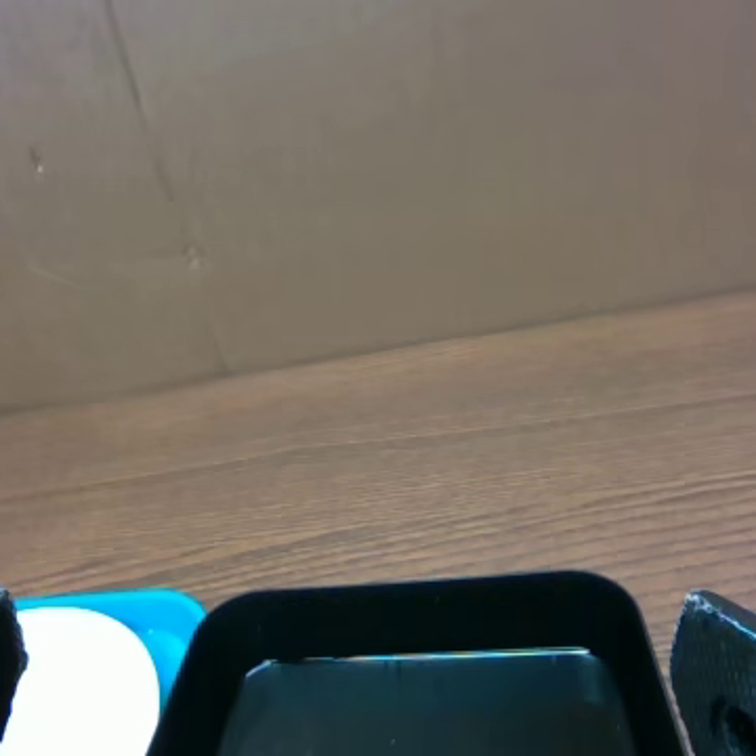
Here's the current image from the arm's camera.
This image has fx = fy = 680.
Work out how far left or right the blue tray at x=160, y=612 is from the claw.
Should be 98 millimetres to the left.

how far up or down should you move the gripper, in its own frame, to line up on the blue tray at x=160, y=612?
Move the gripper 194 millimetres down.

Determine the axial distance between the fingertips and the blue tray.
About 204 millimetres, forward only.

